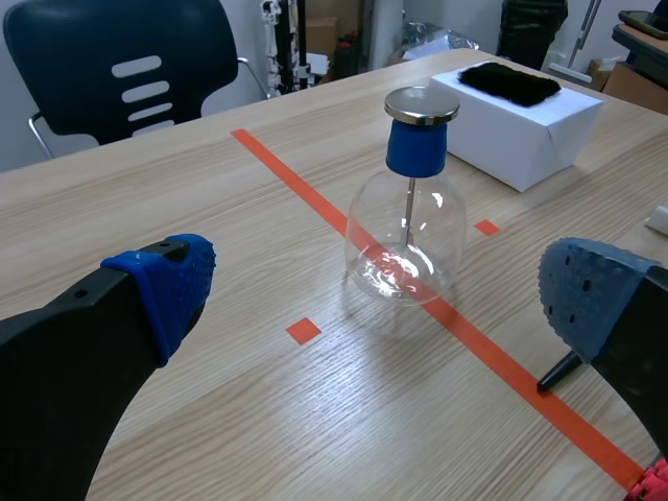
what is distance of the point at (79,95) to the camera
(in cm) Leave out the unit.

81.7

Farther one, the point at (320,269) or the point at (216,50)?

point at (216,50)

Depth of the point at (397,127) from the viewer? (in cm) Leave out the unit.

26.2

What's the range from the camera to the point at (343,388)? (in cm) Leave out the unit.

28.0

What's the camera depth reading for the point at (238,34)? (in cm) Leave out the unit.

180.2

What's the spatial distance between the point at (343,388) and the point at (216,50)? (in cm) Leave out the unit.

91.7

